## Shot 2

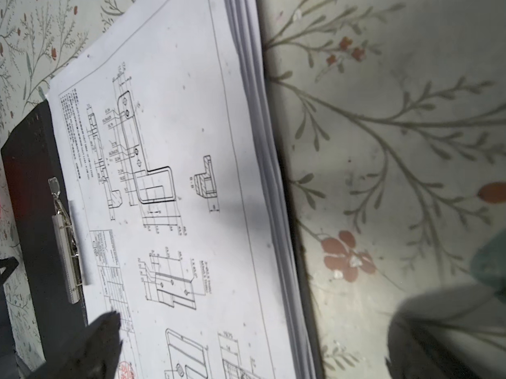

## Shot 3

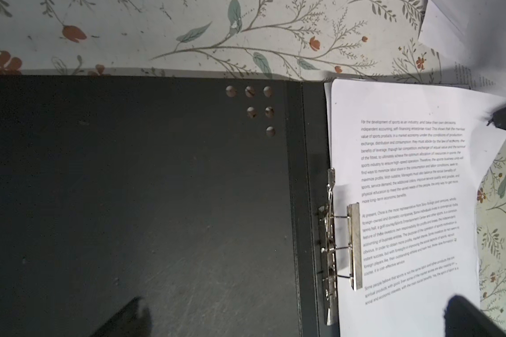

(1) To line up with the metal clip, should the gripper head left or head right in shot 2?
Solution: left
